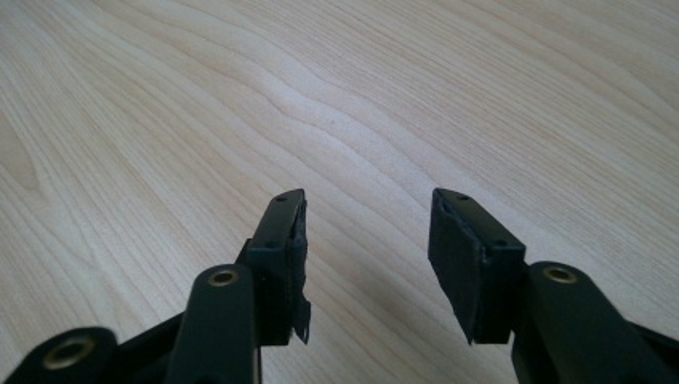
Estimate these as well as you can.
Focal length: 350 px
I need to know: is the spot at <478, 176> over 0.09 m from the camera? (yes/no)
Yes
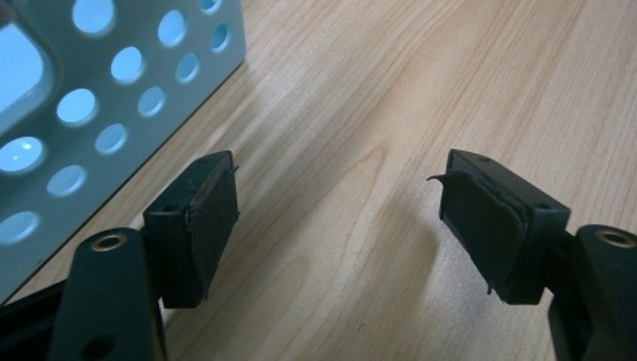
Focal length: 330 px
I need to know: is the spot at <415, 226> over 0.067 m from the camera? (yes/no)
Yes
